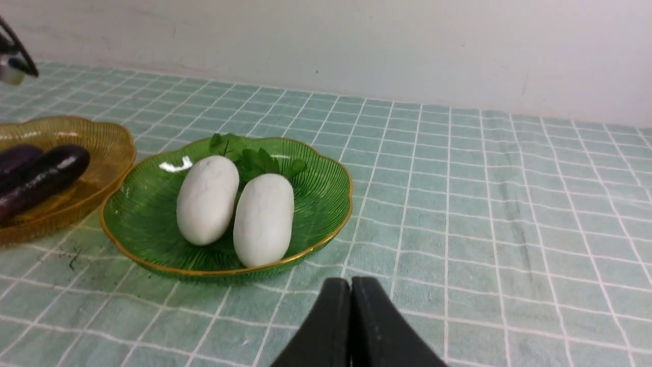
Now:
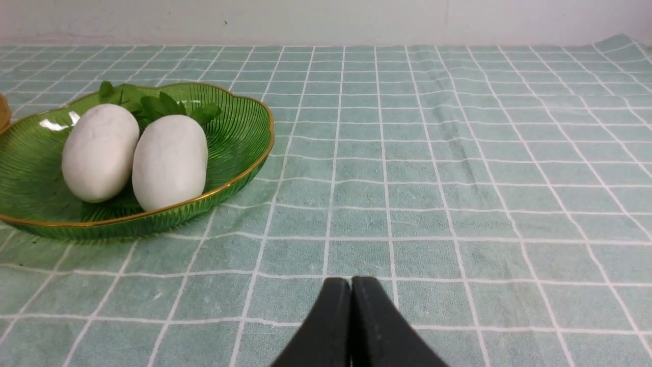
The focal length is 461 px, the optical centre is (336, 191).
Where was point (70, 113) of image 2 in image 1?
[183, 157]
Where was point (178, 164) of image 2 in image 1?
[271, 225]
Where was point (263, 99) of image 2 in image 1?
[342, 154]
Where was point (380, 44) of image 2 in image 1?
[456, 105]
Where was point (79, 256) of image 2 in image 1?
[184, 294]
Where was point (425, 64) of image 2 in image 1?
[496, 133]
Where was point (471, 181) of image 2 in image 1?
[527, 268]
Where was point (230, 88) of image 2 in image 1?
[315, 140]
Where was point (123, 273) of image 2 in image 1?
[218, 316]
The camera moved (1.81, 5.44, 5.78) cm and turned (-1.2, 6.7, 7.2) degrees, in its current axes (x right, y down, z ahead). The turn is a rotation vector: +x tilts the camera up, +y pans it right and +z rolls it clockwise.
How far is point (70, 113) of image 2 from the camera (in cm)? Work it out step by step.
Match in image 1: (183, 157)
Lens distortion: small
With the camera's turn undone = (183, 157) rotated by (1.2, -6.7, -7.2) degrees = (116, 169)
Parallax in y = 169 - 113 = 56 px
Pixels from centre = 169 - 191 = -22 px
Depth = (focal length · move down - pixels from centre · move ahead) / parallax = (461 · 5.44 - (-22) · 5.78) / 56 = (2507.84 - (-127.16)) / 56 = 2635 / 56 = 47.1 cm
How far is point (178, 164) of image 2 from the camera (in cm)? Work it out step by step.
Match in image 1: (271, 225)
Lens distortion: small
With the camera's turn undone = (271, 225) rotated by (1.2, -6.7, -7.2) degrees = (219, 227)
Parallax in y = 227 - 164 = 63 px
Pixels from centre = 227 - 191 = 36 px
Depth = (focal length · move down - pixels from centre · move ahead) / parallax = (461 · 5.44 - 36 · 5.78) / 63 = (2507.84 - 208.08) / 63 = 2299.76 / 63 = 36.5 cm
